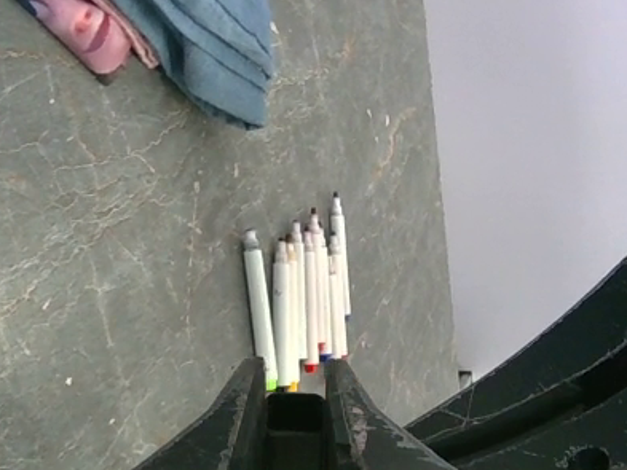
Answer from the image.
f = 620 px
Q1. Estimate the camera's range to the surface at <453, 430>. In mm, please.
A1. approximately 155 millimetres

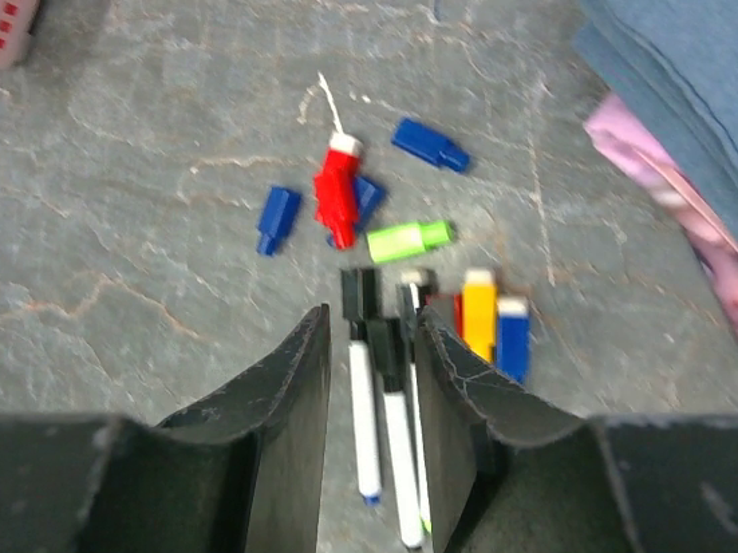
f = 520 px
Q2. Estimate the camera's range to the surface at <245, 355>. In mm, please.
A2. approximately 270 millimetres

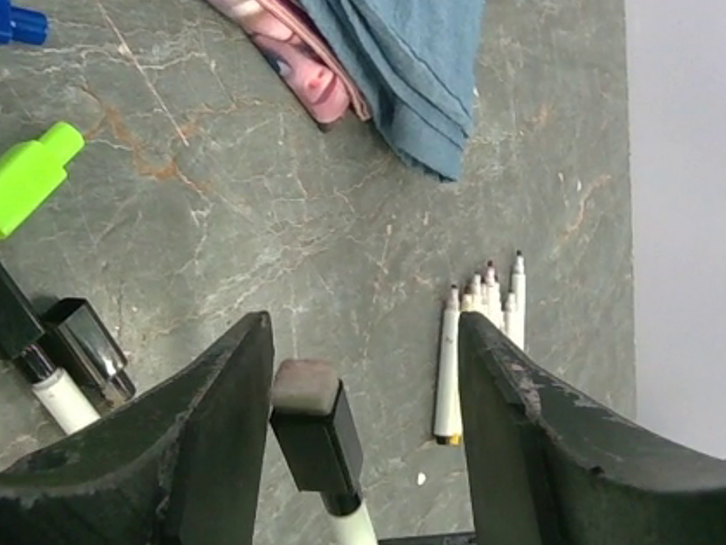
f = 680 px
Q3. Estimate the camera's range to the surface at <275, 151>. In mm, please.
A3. approximately 259 millimetres

